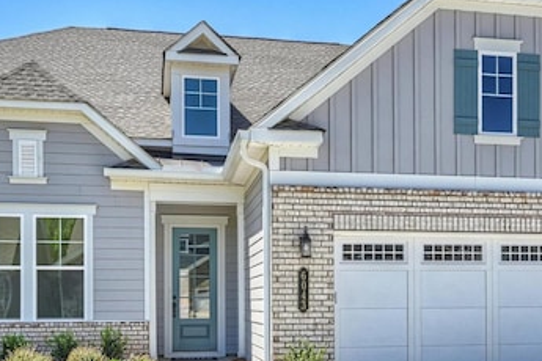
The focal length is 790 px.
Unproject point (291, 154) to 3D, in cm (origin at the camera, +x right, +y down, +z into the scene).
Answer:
(28, -35, 1061)

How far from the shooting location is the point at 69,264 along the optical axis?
13.2 m

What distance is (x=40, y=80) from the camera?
13417 millimetres

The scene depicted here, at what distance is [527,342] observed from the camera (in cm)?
1117

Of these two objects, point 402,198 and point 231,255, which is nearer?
point 402,198

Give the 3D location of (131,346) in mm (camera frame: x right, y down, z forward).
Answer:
(-2291, 2721, 13094)

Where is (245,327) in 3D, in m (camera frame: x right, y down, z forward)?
(-0.42, 2.50, 13.51)

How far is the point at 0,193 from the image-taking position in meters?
13.0

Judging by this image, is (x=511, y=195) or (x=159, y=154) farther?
(x=159, y=154)

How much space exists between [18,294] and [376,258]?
5.98 m

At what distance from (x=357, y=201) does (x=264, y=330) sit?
2.15 metres

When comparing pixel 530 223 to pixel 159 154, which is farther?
pixel 159 154

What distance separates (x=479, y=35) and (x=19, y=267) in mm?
8081

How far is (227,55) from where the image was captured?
14877 millimetres

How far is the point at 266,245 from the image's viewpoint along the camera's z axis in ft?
34.9

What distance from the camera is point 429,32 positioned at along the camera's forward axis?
36.3 feet

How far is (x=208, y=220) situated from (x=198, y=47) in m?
3.24

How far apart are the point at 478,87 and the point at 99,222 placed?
255 inches

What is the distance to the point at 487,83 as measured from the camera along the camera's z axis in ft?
36.6

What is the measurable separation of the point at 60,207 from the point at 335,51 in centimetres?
951

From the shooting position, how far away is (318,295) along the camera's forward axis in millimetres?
10594
